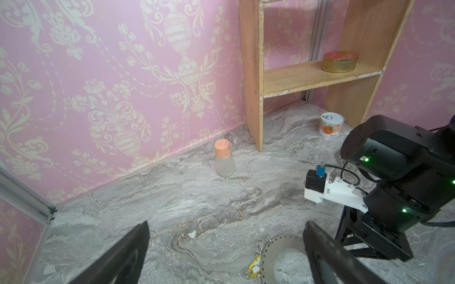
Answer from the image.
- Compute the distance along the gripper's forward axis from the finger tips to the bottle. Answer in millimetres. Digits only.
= 358
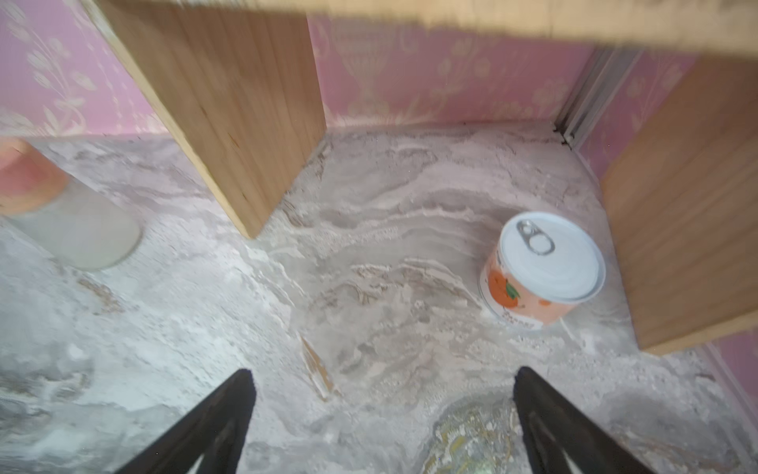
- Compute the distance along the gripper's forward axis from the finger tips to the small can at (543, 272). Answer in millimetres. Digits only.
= 102
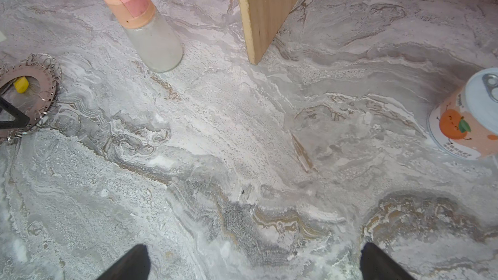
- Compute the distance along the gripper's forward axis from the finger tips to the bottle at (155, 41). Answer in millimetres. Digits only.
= 266
